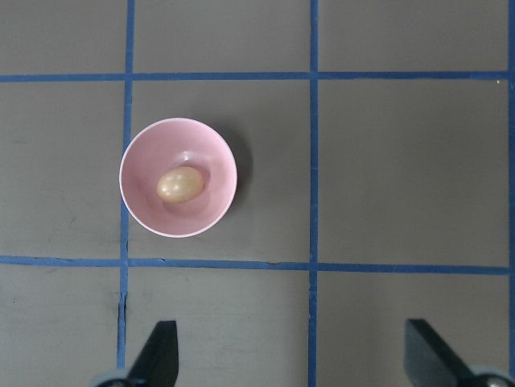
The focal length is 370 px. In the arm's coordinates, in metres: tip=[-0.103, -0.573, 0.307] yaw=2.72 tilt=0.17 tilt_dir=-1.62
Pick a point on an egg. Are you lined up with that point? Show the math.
Egg: at (181, 183)
Spot straight below the gripper: (285, 253)
Gap right in the picture ~ -0.125 m
Gap up in the picture ~ 0.088 m
Picture right, in the arm's axes = (cos(yaw), sin(yaw)) = (cos(2.72), sin(2.72)) = (-0.912, 0.409)
Picture up, in the arm's axes = (-sin(yaw), cos(yaw)) = (-0.409, -0.912)
Move = gap right * picture right + gap up * picture up = -0.125 * (-0.912, 0.409) + 0.088 * (-0.409, -0.912) = (0.078, -0.131) m
Goal = tip + move = (-0.103, -0.573) + (0.078, -0.131) = (-0.025, -0.704) m
Distance to move = sqrt(0.078**2 + (-0.131)**2) = 0.152 m
Lined up (within 0.02 m)? 0.152 >= 0.02, so no
